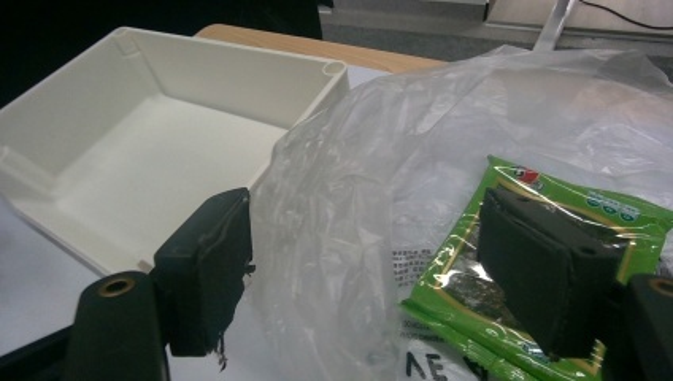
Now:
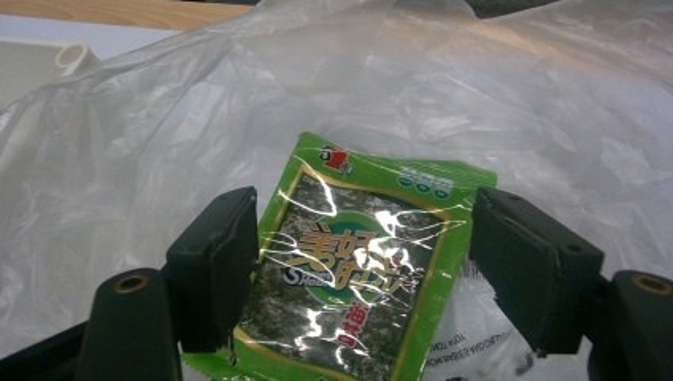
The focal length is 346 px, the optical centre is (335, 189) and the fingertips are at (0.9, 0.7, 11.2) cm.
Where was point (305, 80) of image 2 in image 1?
[505, 113]
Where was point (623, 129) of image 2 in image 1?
out of view
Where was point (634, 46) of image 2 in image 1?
out of view
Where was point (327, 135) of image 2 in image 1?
[510, 159]
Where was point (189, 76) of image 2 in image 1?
[461, 91]
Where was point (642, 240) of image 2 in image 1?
out of view
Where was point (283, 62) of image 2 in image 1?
[500, 95]
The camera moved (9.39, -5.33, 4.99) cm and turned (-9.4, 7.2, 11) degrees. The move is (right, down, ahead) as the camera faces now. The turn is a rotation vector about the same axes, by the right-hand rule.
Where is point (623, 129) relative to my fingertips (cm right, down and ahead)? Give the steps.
In image 1: out of view, so can't triangulate
Depth by eye ≈ 15.7 cm
Right of the camera ≈ 13.2 cm
Down from the camera ≈ -2.8 cm
From the fingertips = (right, down, depth) − fingertips = (13.2, -2.8, 15.7) − (0.9, 0.7, 11.2) = (12.3, -3.5, 4.5) cm
If I closed now, would that point be between the fingertips? no
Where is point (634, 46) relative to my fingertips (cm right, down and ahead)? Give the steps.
In image 1: out of view, so can't triangulate
Depth by eye ≈ 13.9 cm
Right of the camera = (x − centre x) × depth / focal length = (634 − 335) × 13.9 / 346 = 12.0 cm
Down from the camera = (y − centre y) × depth / focal length = (46 − 189) × 13.9 / 346 = -5.7 cm
From the fingertips = (right, down, depth) − fingertips = (12.0, -5.7, 13.9) − (0.9, 0.7, 11.2) = (11.1, -6.4, 2.7) cm
If I closed now, would that point be between the fingertips? no
